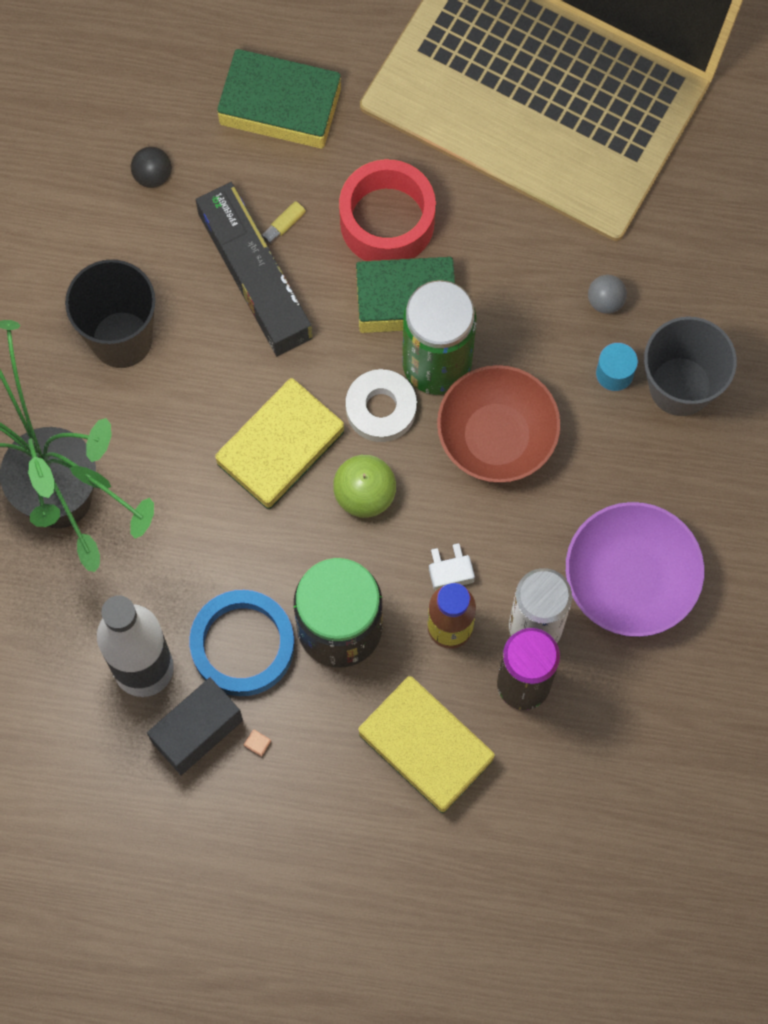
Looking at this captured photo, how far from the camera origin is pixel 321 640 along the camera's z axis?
7.345 feet

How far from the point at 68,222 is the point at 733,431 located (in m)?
0.722

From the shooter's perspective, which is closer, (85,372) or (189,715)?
(189,715)

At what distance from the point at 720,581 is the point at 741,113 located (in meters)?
0.513

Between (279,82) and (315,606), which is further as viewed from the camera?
(279,82)

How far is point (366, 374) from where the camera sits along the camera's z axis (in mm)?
2401

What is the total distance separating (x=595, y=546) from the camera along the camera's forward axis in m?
2.360

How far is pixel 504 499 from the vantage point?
2.385m

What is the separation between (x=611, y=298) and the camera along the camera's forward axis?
2.406m

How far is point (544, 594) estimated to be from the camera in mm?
2219

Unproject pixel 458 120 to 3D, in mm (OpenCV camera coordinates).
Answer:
(78, -412, 2487)

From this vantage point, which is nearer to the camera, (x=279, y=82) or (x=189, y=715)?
(x=189, y=715)

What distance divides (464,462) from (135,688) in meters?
0.399

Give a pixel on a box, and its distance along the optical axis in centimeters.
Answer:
(254, 269), 240.8 centimeters

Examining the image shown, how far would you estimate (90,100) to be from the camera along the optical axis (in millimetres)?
2506

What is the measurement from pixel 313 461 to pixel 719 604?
430mm

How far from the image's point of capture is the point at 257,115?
246.4 cm

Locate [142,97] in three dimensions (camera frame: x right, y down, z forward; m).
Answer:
(-0.256, -0.439, 2.507)
